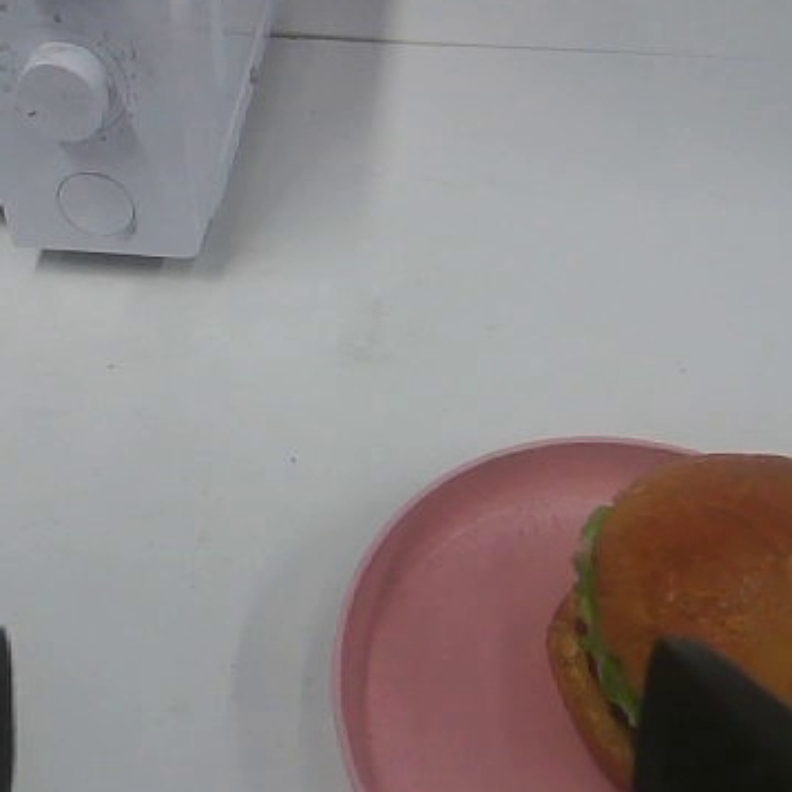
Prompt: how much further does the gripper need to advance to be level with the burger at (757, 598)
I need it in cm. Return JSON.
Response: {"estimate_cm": 15.5}

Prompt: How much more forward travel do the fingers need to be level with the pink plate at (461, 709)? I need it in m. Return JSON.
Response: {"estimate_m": 0.212}

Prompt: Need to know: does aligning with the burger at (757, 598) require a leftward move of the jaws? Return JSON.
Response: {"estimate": false}

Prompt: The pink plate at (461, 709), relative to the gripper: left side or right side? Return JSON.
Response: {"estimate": "right"}

